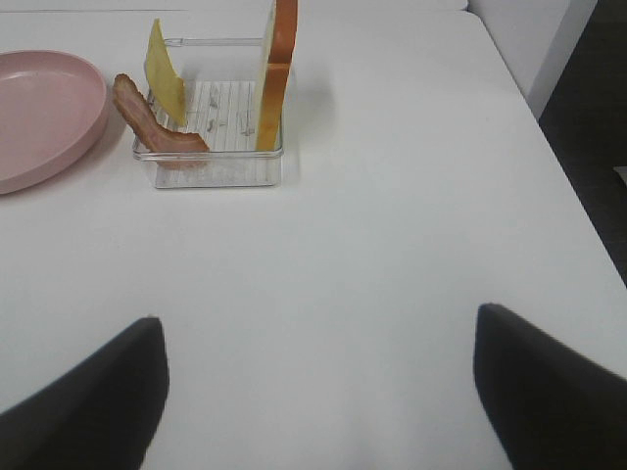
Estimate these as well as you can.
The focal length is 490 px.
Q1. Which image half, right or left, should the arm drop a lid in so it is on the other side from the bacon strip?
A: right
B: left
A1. A

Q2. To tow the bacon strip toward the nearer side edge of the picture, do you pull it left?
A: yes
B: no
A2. A

